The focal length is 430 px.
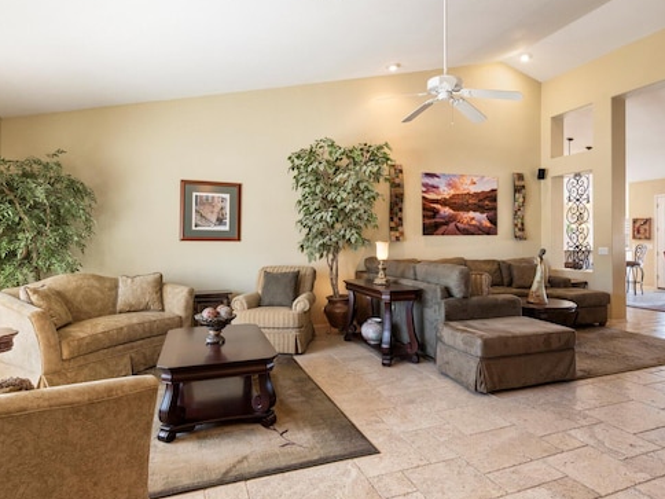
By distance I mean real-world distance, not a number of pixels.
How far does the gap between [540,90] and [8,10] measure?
7220 mm

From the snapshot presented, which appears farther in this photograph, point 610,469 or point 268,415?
point 268,415

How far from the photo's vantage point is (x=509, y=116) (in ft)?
23.1

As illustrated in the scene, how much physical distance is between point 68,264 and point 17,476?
13.7 feet

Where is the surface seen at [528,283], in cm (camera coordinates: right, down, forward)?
(306, 53, 652)

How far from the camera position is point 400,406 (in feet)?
10.5

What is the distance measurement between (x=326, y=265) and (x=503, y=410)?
11.2 ft

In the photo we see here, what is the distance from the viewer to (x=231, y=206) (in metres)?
5.73

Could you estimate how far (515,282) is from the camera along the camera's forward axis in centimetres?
655

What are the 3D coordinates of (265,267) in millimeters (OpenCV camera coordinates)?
(-864, 233, 5709)

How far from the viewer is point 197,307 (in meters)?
5.28

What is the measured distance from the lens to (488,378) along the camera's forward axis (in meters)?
3.35

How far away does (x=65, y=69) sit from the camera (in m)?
4.32

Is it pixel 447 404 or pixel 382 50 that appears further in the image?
pixel 382 50

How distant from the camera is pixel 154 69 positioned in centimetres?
464

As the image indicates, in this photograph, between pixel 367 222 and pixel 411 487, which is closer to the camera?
pixel 411 487

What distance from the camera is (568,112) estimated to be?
678cm

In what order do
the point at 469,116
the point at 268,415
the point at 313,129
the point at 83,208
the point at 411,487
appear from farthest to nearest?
the point at 313,129
the point at 83,208
the point at 469,116
the point at 268,415
the point at 411,487

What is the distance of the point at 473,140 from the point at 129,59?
493 centimetres

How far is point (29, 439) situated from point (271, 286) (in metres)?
4.08

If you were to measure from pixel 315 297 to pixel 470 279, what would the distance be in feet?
6.90

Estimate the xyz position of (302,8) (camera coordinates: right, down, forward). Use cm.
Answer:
(-26, -217, 390)

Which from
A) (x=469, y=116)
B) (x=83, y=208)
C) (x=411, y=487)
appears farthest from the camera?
(x=83, y=208)
